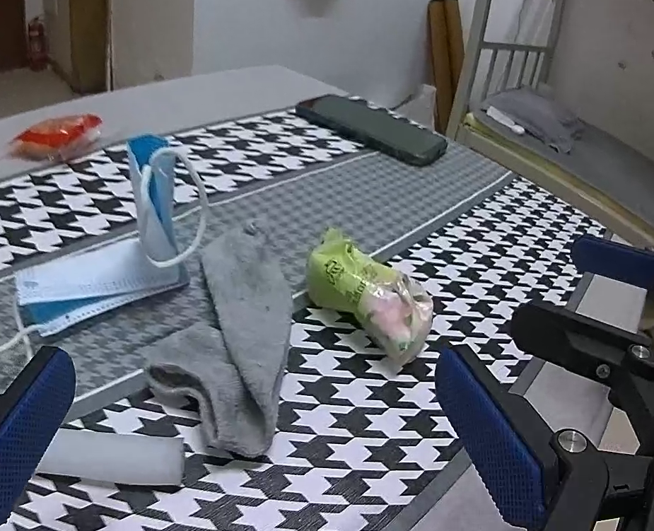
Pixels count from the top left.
Which of the two, the houndstooth-patterned tablecloth at 179,528 or the limp grey sock at 242,330, is further from the camera?

the limp grey sock

which of the spot at pixel 536,439 and the spot at pixel 539,287 does the camera see from farther away

the spot at pixel 539,287

I want to know how far the spot at pixel 151,517 is from the camera. Write numbers in words.

fourteen centimetres

what's the real distance the houndstooth-patterned tablecloth at 179,528 to the limp grey sock at 242,330
Write numbers in words.

ten centimetres

Is it the case that the spot at pixel 235,136 is closer to the camera than the spot at pixel 1,249?

no

